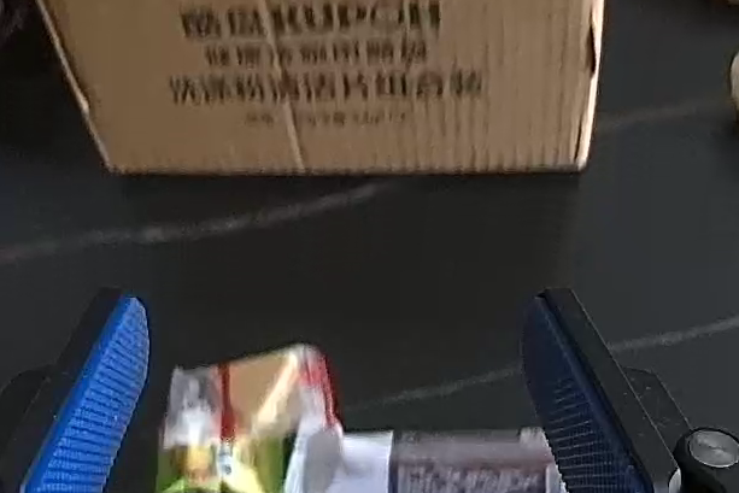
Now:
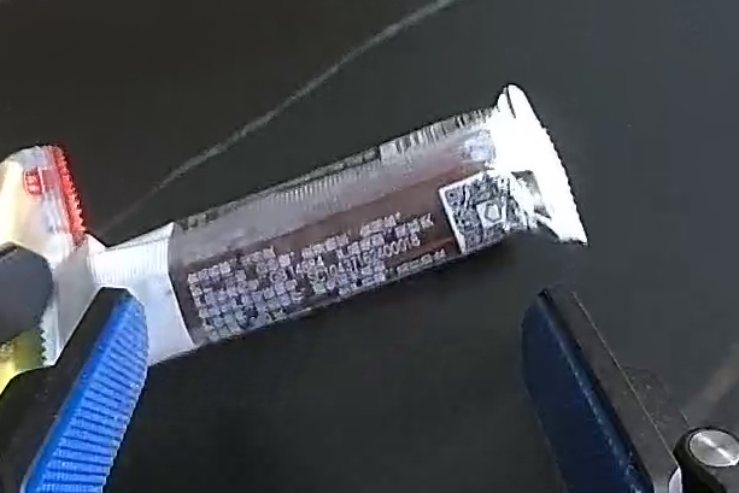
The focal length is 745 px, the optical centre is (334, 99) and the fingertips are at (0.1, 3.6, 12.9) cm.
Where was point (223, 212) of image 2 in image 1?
[426, 437]
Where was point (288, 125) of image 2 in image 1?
[472, 395]
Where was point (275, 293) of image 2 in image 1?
[444, 491]
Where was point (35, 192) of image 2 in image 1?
[306, 380]
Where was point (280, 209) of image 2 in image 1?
[462, 448]
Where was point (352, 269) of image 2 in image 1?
[489, 492]
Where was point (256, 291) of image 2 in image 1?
[434, 487]
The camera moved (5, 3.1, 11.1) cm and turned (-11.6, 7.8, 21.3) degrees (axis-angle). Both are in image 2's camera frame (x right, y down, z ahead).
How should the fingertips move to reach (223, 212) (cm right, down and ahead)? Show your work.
Same point in image 1: (426, 437)
Lens distortion: too large to triangulate
Estimated depth ≈ 14.0 cm
Right of the camera = (x − centre x) × depth ÷ focal length = (223 − 334) × 14.0 ÷ 745 = -2.1 cm
Down from the camera = (y − centre y) × depth ÷ focal length = (212 − 99) × 14.0 ÷ 745 = 2.1 cm
Offset = (right, down, depth) − fingertips = (-2.1, 2.1, 14.0) − (0.1, 3.6, 12.9) = (-2.2, -1.5, 1.1) cm
Between the fingers? maybe
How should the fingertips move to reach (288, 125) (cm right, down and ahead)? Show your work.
Same point in image 1: (472, 395)
Lens distortion: too large to triangulate
Estimated depth ≈ 16.2 cm
Right of the camera = (x − centre x) × depth ÷ focal length = (288 − 334) × 16.2 ÷ 745 = -1.0 cm
Down from the camera = (y − centre y) × depth ÷ focal length = (125 − 99) × 16.2 ÷ 745 = 0.6 cm
Offset = (right, down, depth) − fingertips = (-1.0, 0.6, 16.2) − (0.1, 3.6, 12.9) = (-1.1, -3.0, 3.3) cm
Between the fingers? no
